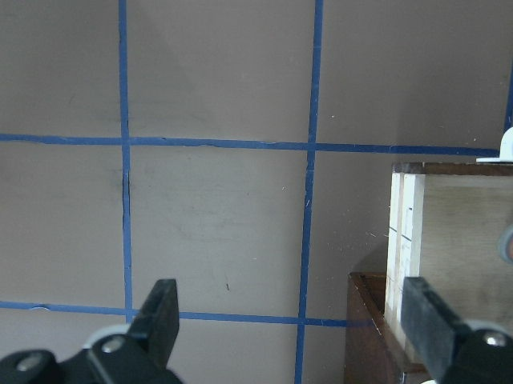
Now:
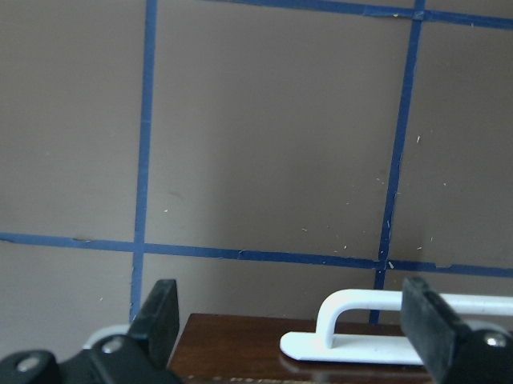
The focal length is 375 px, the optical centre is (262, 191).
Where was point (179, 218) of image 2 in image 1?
[342, 121]
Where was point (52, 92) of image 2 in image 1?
[247, 28]
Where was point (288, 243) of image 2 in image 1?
[429, 138]
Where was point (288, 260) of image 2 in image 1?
[428, 152]
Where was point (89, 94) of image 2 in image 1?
[275, 28]
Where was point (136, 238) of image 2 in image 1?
[309, 140]
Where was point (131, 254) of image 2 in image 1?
[305, 152]
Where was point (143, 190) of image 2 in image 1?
[315, 100]
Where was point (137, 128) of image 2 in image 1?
[311, 52]
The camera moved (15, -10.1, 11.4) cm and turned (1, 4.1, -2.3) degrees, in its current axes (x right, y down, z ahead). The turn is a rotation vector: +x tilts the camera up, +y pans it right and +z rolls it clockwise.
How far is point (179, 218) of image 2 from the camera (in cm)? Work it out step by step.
In image 1: (342, 121)
Lens distortion: small
Corrected for the turn = (342, 121) rotated by (-1, -4.1, 2.3) degrees = (317, 131)
Shift in x = 317 - 179 = 138 px
Pixels from centre = 317 - 262 = 55 px
Depth = (focal length * move right - pixels from centre * move ahead) / shift = (375 * 15 - 55 * 11.4) / 138 = (5625 - 627) / 138 = 4998 / 138 = 36.2 cm
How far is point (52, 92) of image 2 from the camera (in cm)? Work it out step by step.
In image 1: (247, 28)
Lens distortion: small
Corrected for the turn = (247, 28) rotated by (-1, -4.1, 2.3) degrees = (227, 34)
Shift in x = 227 - 52 = 175 px
Pixels from centre = 227 - 262 = -35 px
Depth = (focal length * move right - pixels from centre * move ahead) / shift = (375 * 15 - (-35) * 11.4) / 175 = (5625 - (-399)) / 175 = 6024 / 175 = 34.4 cm
